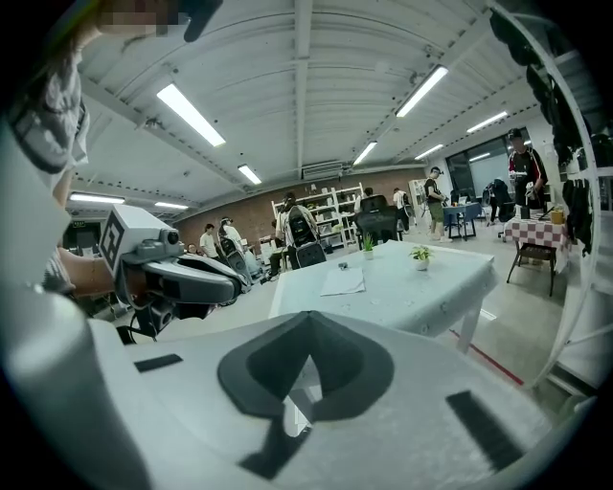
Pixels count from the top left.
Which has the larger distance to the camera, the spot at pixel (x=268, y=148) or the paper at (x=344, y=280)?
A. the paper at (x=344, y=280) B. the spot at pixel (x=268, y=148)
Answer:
B.
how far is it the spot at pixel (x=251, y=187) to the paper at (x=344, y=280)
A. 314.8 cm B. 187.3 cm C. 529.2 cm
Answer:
C.
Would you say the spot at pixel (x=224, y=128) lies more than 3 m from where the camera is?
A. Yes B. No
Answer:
B.
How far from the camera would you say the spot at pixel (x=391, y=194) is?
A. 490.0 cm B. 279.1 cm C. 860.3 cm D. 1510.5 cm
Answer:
A.
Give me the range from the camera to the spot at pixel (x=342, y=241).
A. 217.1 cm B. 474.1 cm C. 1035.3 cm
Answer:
B.
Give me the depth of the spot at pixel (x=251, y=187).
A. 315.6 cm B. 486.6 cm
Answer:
B.
